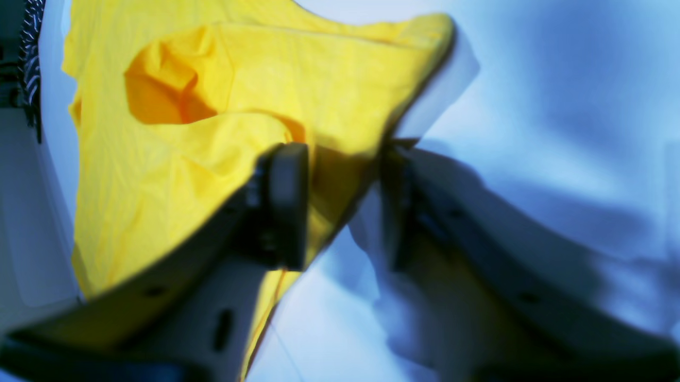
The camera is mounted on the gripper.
(1) Could you tell me how far apart point <317, 99> and point <484, 18> really are? Reply in plain English.
Solution: A string stretched from point <317, 99> to point <484, 18> would measure 7 cm.
(2) Depth to point <664, 62>, please. Reply in plain English.
Solution: The distance from the camera to point <664, 62> is 8 cm.
(3) Give me the range from the camera to point <151, 76>. Reply in plain English.
Solution: The depth of point <151, 76> is 20 cm.
(4) Quick sanity check: point <528, 190> more than 20 cm out from the camera?
Solution: no
(5) So which is further, point <317, 99> or point <484, 18>? Reply in plain English.
Solution: Of point <317, 99> and point <484, 18>, the one sitting further away is point <317, 99>.
